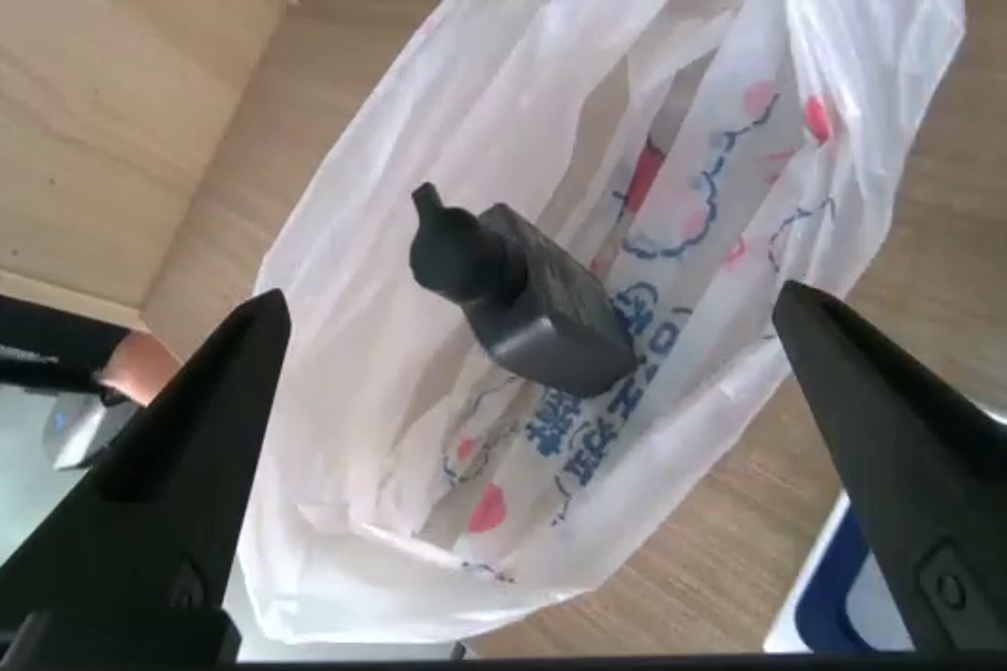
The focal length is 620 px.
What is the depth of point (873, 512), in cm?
9.1
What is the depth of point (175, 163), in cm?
56.6
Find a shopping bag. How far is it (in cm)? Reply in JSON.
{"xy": [689, 129], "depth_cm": 32.4}
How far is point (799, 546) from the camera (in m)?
0.255
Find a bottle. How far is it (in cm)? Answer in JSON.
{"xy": [486, 262], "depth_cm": 22.2}
